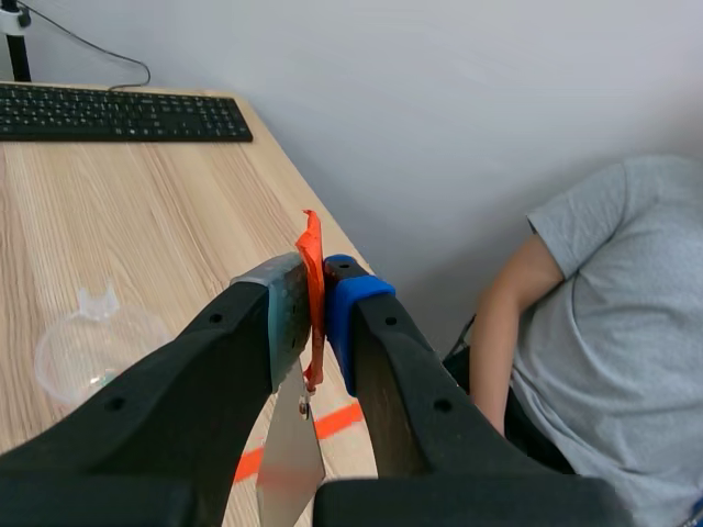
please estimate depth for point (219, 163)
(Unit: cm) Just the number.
67.2
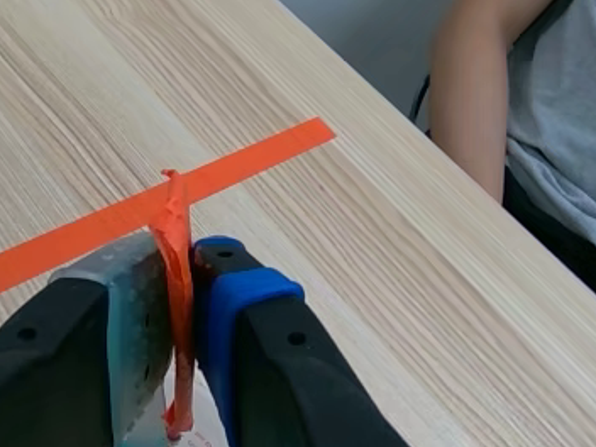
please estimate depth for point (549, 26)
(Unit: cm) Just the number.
71.0
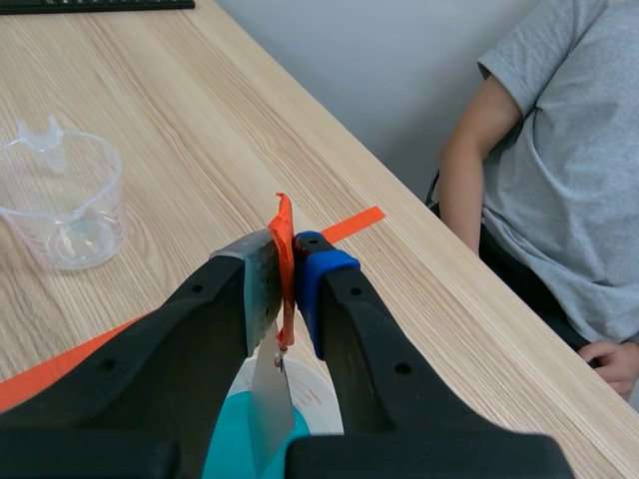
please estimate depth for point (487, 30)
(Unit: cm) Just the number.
76.7
